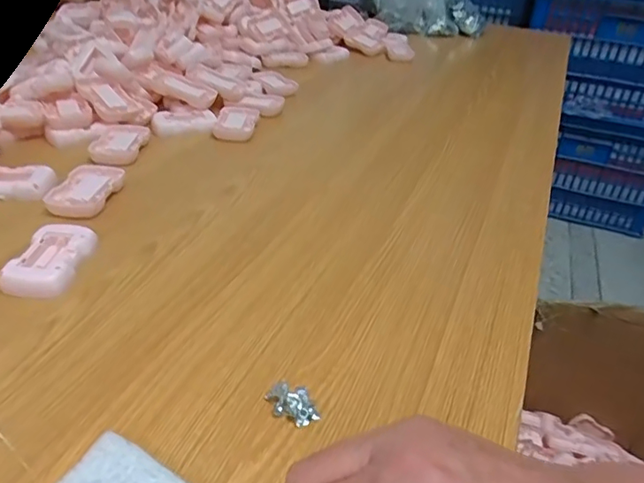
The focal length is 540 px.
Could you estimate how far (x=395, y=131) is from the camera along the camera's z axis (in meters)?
1.011

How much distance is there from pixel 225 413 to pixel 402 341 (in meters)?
0.152

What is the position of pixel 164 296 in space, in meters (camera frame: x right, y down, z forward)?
(-0.133, 0.047, 0.452)

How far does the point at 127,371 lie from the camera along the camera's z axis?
0.375m

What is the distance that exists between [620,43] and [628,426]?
43.94 inches

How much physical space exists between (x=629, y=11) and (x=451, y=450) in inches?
66.08

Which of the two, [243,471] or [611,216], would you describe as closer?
[243,471]

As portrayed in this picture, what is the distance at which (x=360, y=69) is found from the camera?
108.6 centimetres

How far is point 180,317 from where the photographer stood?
0.433 metres

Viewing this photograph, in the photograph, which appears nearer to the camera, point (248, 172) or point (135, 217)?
point (135, 217)

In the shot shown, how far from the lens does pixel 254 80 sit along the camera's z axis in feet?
2.973

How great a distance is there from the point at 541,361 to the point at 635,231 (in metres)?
1.321

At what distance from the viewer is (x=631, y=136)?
1.799 m

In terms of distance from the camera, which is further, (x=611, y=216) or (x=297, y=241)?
(x=611, y=216)

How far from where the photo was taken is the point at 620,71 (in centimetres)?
165.2

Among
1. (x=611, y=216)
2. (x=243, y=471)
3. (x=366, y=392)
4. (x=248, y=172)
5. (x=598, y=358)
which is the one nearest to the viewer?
(x=243, y=471)

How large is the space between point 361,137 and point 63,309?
0.677m

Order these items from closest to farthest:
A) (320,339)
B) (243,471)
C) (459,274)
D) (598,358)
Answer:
(243,471) < (320,339) < (459,274) < (598,358)

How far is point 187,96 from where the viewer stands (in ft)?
2.536

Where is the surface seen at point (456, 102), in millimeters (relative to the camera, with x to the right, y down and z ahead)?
(262, -273, 1047)

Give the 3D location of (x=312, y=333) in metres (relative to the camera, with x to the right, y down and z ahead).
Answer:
(-0.007, 0.073, 0.425)

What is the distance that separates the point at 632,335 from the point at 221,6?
101.5 cm

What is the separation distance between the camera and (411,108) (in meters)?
1.039
